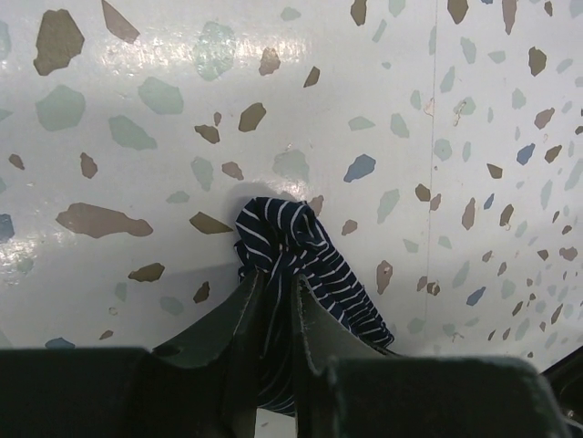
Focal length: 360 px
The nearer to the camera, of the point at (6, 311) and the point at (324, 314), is the point at (324, 314).
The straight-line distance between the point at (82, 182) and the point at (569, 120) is 30.0 cm.
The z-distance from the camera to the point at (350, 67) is 15.9 cm.
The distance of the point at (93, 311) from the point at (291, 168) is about 9.9 cm.
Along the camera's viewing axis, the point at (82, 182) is 12.4 cm out.
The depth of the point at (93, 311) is 13.7 cm.
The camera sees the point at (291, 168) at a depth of 15.9 cm.
